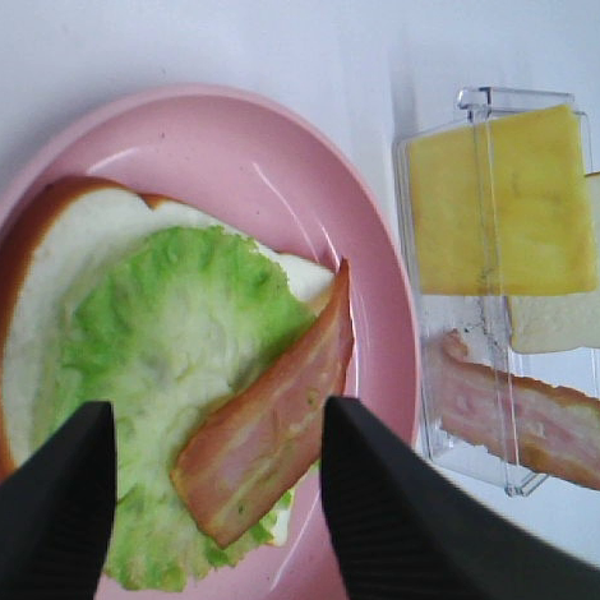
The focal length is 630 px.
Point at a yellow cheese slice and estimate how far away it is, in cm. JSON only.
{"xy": [501, 203], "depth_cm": 29.0}
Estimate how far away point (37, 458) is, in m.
0.094
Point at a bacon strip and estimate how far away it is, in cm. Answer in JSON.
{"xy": [257, 443], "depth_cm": 21.2}
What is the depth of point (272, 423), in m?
0.215
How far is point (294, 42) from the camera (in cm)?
27.6
